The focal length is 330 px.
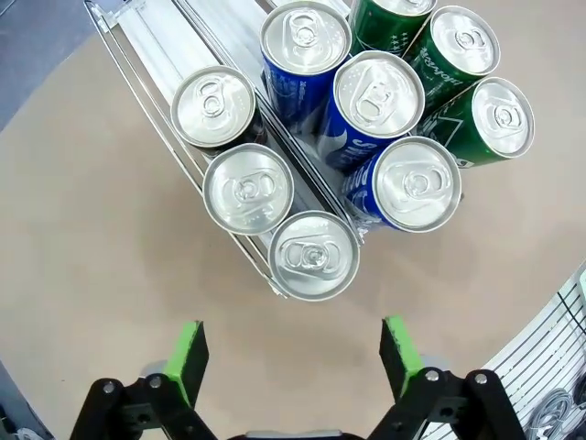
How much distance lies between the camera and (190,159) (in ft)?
1.006

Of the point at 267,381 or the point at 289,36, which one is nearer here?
the point at 289,36

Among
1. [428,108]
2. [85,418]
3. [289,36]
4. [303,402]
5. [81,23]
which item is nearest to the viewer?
[85,418]

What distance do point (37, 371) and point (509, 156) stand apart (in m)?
0.554

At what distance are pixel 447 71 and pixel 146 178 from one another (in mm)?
282

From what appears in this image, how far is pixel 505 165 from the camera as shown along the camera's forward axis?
310 mm

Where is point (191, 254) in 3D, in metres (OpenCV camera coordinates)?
(-0.100, 0.031, 0.310)

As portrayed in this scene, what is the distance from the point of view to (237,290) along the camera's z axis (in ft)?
1.023

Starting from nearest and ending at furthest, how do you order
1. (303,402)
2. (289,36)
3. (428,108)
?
(289,36), (428,108), (303,402)

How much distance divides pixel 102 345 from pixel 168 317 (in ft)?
0.324

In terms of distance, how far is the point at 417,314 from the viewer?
0.314m

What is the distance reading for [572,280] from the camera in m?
0.447

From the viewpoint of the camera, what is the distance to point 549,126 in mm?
309

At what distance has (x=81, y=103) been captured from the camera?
303 mm

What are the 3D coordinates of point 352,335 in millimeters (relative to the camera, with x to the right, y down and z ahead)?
(58, 114, 314)

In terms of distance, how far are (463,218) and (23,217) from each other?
20.05 inches

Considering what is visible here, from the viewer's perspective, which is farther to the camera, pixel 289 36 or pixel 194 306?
pixel 194 306

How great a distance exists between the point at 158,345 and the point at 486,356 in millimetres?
369

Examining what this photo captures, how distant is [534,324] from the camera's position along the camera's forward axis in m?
0.449

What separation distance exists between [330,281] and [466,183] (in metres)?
0.214

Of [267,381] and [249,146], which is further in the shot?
[267,381]

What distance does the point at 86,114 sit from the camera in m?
0.304

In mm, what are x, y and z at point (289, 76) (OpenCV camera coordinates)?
(-3, -81, 171)
